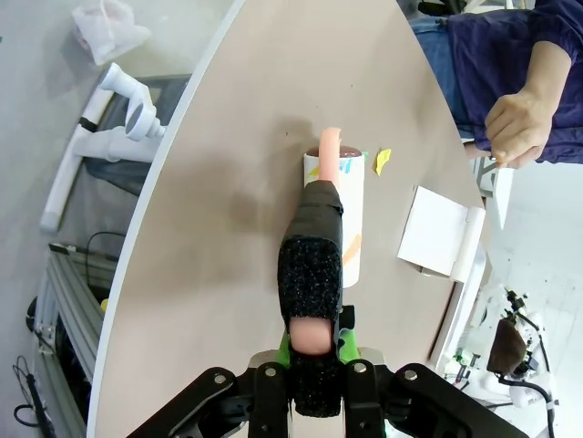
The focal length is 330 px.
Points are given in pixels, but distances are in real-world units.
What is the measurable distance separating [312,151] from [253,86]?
2.84 inches

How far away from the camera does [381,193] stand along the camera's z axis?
0.354 meters

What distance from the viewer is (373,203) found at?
0.345 m

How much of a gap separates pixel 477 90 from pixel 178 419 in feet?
2.497

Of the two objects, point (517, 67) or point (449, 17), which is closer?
point (517, 67)

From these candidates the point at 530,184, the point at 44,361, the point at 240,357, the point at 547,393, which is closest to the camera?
the point at 240,357

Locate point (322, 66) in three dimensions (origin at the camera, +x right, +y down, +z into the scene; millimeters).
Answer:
(25, -126, 244)

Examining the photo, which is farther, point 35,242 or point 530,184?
point 530,184

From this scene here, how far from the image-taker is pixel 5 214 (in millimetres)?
523

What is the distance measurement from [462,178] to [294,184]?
506mm

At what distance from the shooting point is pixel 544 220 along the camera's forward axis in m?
3.162

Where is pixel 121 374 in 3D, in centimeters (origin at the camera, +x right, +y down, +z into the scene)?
(-10.5, 9.3, 17.1)

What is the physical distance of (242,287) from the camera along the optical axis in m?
0.232

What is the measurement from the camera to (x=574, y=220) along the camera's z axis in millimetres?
2891

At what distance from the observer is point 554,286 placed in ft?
9.496

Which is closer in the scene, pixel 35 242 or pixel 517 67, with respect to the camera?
pixel 517 67

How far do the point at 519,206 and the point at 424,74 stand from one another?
4.023m

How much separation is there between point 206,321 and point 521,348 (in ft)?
3.159

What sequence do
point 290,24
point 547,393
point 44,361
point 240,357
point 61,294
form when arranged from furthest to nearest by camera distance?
point 547,393
point 44,361
point 61,294
point 240,357
point 290,24

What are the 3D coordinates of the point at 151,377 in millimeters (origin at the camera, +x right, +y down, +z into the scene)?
(-92, 100, 188)

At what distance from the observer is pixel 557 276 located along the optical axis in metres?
2.900

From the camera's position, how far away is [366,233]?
348 millimetres

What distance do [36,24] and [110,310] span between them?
0.731m
